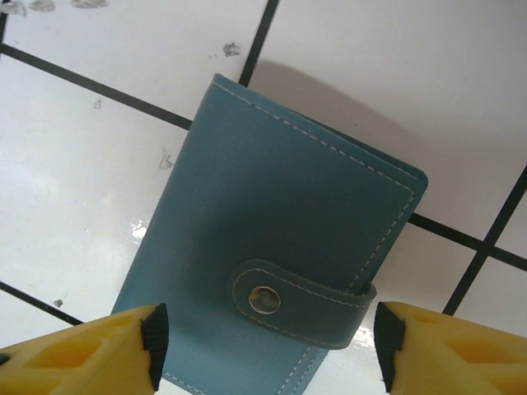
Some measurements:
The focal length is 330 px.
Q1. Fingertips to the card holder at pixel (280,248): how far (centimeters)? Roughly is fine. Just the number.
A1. 2

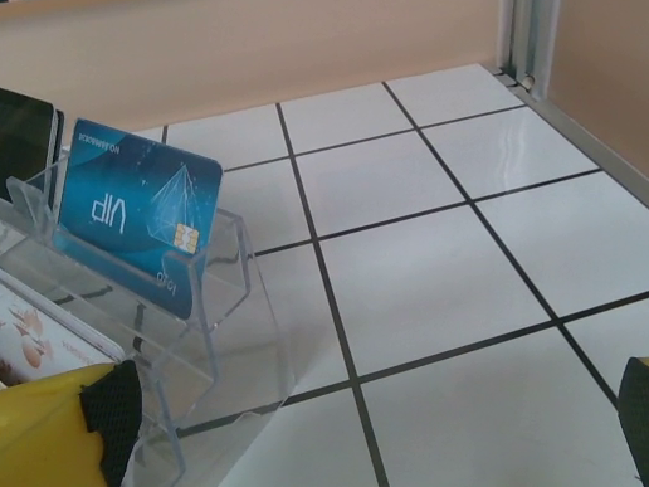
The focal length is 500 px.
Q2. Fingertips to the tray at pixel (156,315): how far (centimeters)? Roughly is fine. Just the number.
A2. 10

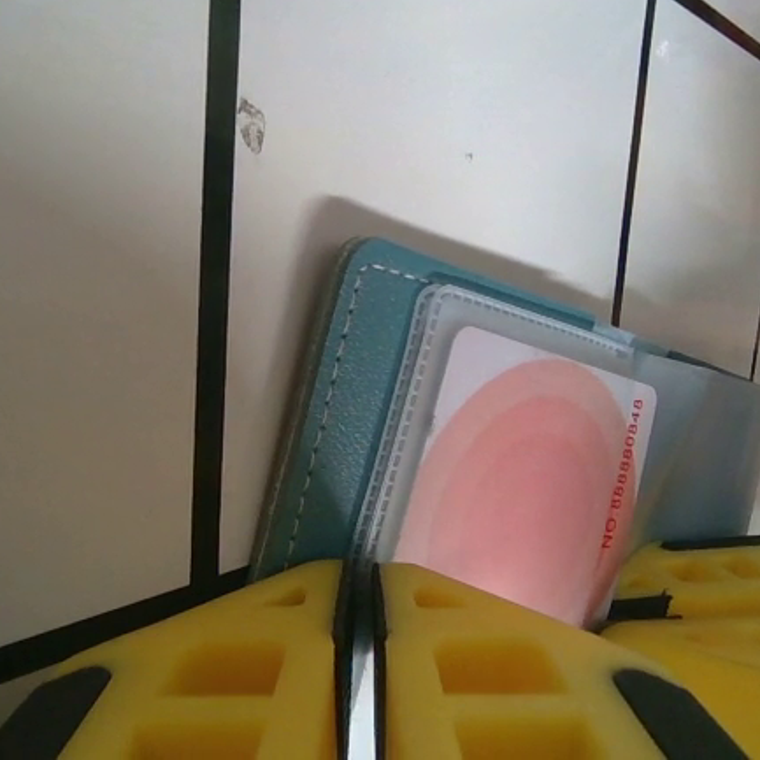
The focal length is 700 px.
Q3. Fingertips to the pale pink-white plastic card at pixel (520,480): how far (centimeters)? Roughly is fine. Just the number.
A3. 3

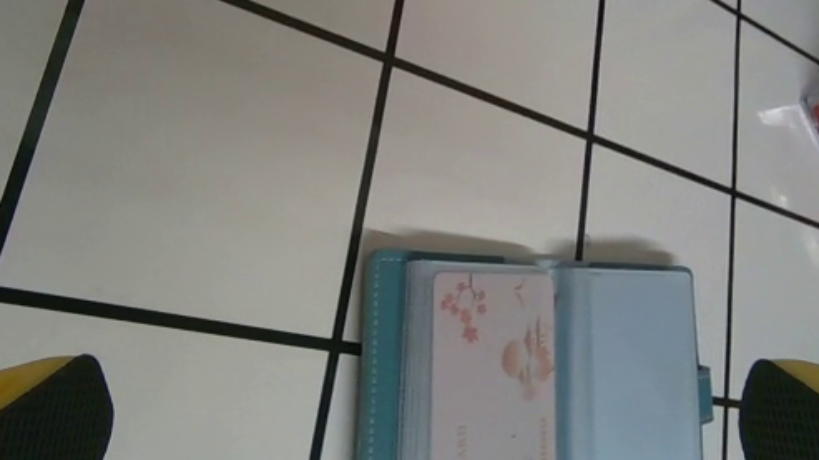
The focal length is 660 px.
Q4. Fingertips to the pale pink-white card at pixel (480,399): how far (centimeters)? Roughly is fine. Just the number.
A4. 13

